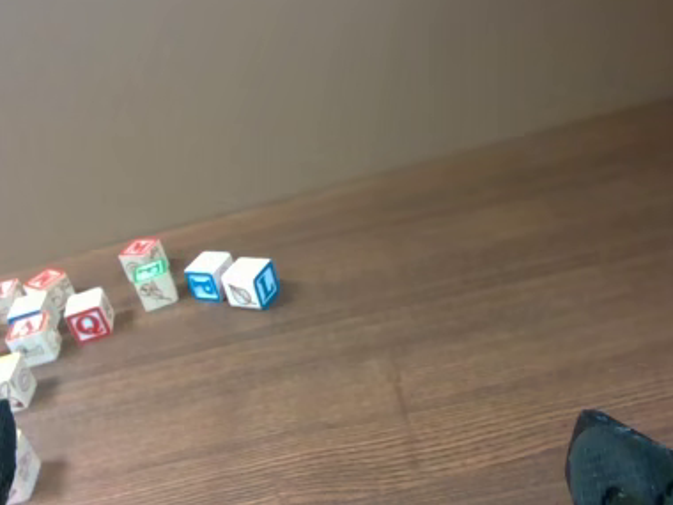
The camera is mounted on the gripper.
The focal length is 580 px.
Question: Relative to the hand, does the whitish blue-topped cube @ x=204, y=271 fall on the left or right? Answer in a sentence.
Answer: In this image, the whitish blue-topped cube @ x=204, y=271 sits on the gripper's left.

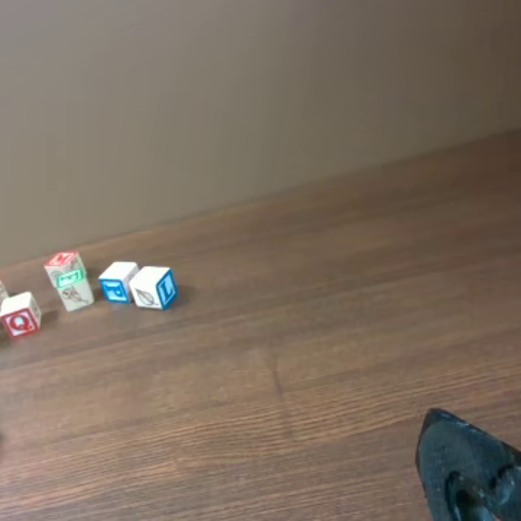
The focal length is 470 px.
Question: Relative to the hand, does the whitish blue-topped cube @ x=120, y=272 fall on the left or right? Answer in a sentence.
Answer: In this image, the whitish blue-topped cube @ x=120, y=272 sits on the gripper's left.

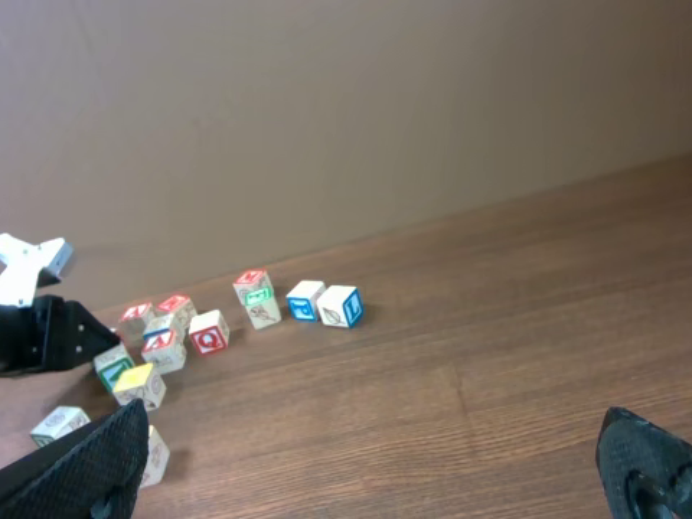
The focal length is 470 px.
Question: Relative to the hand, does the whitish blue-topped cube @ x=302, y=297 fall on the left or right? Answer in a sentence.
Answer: In this image, the whitish blue-topped cube @ x=302, y=297 sits on the gripper's left.

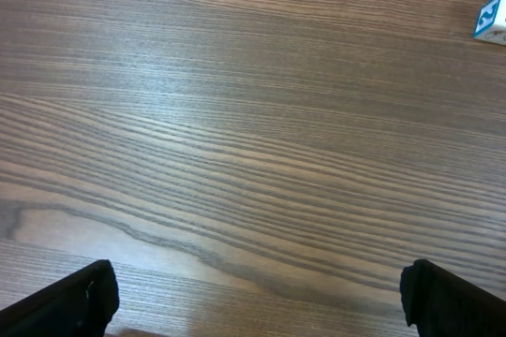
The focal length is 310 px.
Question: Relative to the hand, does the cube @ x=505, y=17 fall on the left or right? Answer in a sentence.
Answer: In this image, the cube @ x=505, y=17 sits on the gripper's right.

